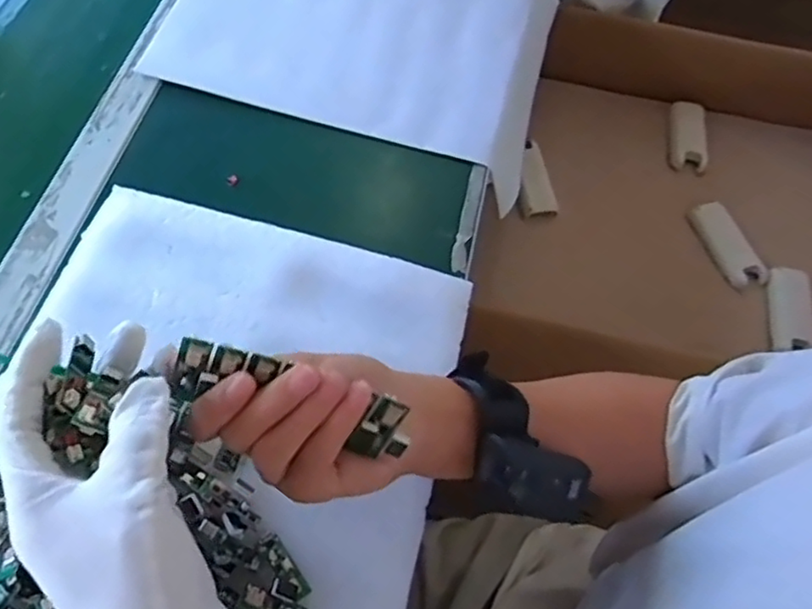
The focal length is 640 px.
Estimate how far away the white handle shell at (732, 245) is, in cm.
71.0
